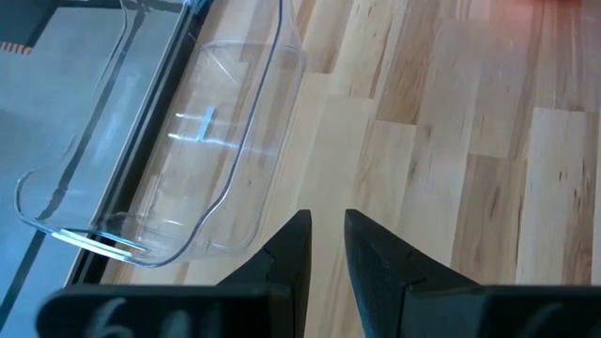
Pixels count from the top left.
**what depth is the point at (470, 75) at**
27.5 centimetres

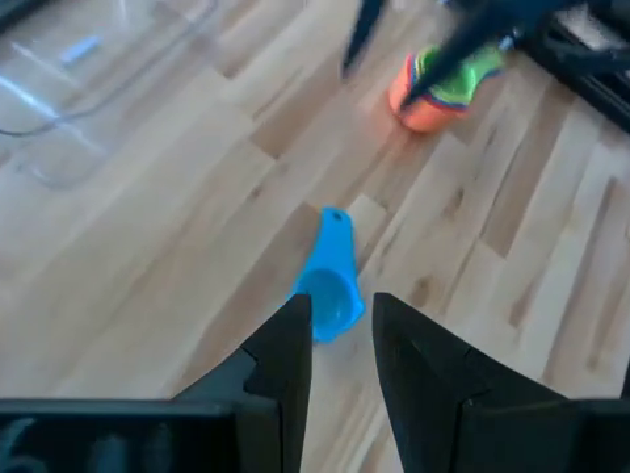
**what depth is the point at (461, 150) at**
51.3 centimetres

